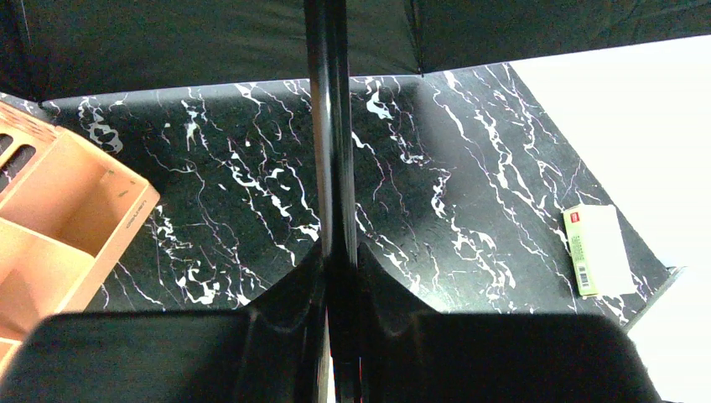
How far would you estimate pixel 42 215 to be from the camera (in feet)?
1.033

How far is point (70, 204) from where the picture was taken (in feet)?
1.129

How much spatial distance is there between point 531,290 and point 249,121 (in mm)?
404

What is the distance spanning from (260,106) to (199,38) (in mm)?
116

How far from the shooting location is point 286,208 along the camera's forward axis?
1.350ft

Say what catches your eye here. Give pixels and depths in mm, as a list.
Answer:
- shaft (331, 151): 85 mm

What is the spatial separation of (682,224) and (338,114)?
2.030 ft

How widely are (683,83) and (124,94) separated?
645 millimetres

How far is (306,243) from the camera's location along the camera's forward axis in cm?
40.6

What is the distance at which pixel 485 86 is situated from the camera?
52.7cm

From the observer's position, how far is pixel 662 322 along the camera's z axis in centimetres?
48.3

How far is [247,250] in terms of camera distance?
38.9 cm

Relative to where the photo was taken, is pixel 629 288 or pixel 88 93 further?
pixel 629 288

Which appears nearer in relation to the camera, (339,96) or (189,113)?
(339,96)

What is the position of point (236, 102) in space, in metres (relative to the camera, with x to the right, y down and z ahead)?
(-0.136, -0.123, 0.433)

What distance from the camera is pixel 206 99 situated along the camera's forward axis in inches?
16.76

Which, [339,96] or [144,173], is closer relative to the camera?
[339,96]

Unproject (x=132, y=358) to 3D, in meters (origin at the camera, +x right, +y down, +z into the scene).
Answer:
(-0.019, 0.013, 0.031)
